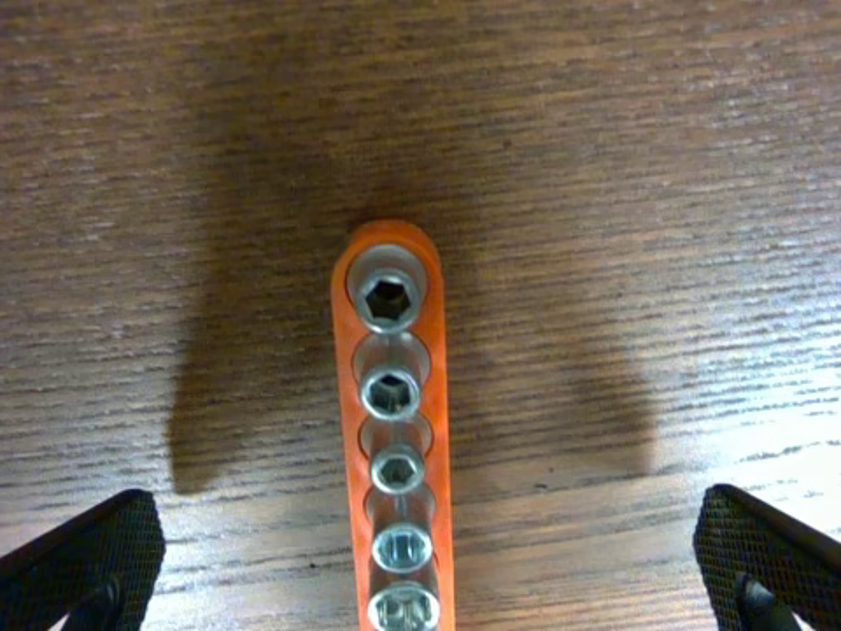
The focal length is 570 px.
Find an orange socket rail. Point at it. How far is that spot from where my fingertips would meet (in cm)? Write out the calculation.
Where the fingertips would meet: at (427, 517), depth ~ 9.5 cm
Orange socket rail: at (405, 340), depth ~ 8.0 cm
Forward = object depth - fingertip depth = 8.0 - 9.5 = -1.5 cm
Right of the fingertips ~ -0.3 cm
Down from the fingertips ~ -3.0 cm
Straight-line distance = sqrt(forward**2 + right**2 + down**2) = sqrt((-1.5)**2 + (-0.3)**2 + (-3.0)**2) = 3.4 cm
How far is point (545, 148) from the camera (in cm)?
8.6
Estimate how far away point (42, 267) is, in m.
0.090
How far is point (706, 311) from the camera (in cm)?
9.6
